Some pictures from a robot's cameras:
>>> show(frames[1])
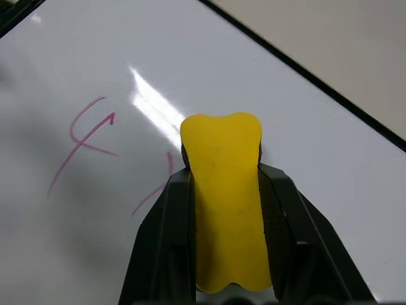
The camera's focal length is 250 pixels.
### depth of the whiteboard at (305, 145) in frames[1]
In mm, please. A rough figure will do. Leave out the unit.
129

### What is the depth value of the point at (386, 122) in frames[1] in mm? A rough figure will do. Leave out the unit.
130

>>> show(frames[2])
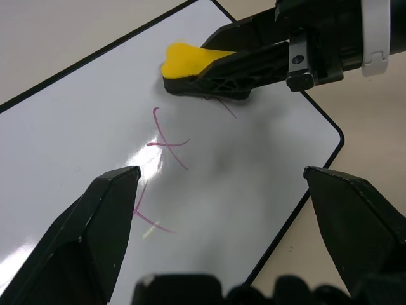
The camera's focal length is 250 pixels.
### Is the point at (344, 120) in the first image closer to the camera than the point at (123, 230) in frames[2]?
nope

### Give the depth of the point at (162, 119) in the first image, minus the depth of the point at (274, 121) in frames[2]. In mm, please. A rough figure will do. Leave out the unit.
-87

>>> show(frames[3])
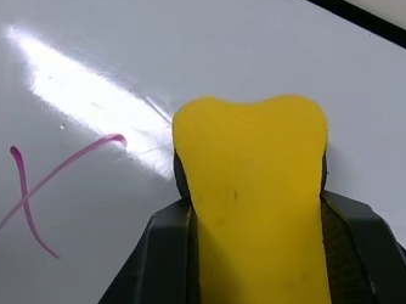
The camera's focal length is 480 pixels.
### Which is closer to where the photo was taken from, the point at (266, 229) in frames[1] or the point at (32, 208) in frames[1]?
point at (266, 229) in frames[1]

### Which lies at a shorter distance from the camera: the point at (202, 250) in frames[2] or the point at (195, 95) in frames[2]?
point at (202, 250) in frames[2]

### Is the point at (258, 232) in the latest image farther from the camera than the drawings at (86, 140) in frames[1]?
nope

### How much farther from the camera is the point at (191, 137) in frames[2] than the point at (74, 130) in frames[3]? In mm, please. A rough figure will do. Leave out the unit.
58

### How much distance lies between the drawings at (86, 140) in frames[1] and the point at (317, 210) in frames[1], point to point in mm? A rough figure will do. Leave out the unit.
121

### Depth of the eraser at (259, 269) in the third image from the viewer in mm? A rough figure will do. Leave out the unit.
89

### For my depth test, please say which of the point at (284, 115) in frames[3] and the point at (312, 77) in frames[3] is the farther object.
point at (312, 77) in frames[3]

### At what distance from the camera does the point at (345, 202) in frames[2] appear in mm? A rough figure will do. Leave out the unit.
77

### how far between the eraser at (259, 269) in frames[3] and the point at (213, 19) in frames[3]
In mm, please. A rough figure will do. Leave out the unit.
83

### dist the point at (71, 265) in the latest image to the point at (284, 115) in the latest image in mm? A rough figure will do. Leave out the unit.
71

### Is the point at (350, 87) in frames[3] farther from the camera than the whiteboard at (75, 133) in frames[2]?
nope

